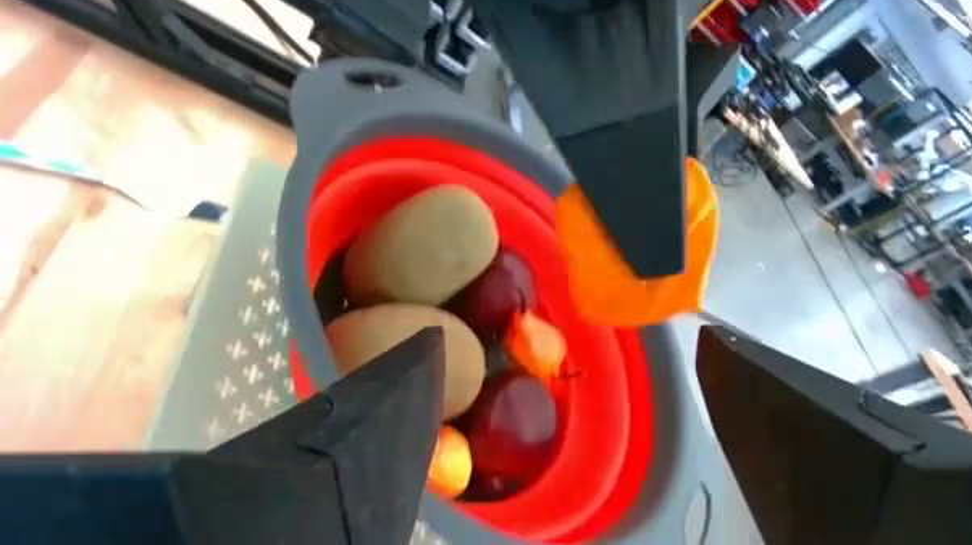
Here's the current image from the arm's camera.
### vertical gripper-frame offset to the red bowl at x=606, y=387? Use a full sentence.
The vertical component of the red bowl at x=606, y=387's offset from the gripper axis, in the wrist image, is 10.4 cm down.

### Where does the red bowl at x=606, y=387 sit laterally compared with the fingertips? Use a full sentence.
In the left-right direction, the red bowl at x=606, y=387 is displaced from the claw by 3.5 cm right.

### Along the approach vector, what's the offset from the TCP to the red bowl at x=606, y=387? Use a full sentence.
The forward distance from the fingertips along the tool axis to the red bowl at x=606, y=387 is 13.5 cm.

